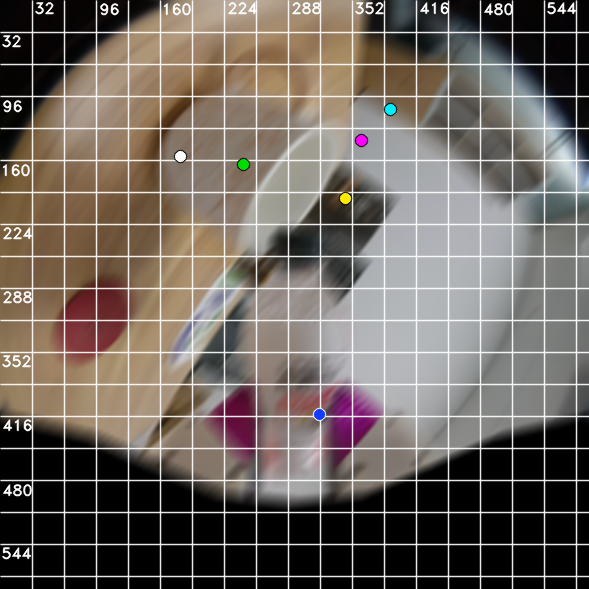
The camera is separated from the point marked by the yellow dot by 35 cm.
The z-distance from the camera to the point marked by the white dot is 9 cm.
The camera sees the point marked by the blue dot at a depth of 11 cm.
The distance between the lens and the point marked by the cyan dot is 149 cm.
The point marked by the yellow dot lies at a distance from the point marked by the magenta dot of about 173 cm.
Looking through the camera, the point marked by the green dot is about 8 cm away.
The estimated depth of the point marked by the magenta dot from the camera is 156 cm.
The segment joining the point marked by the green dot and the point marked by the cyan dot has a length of 241 cm.
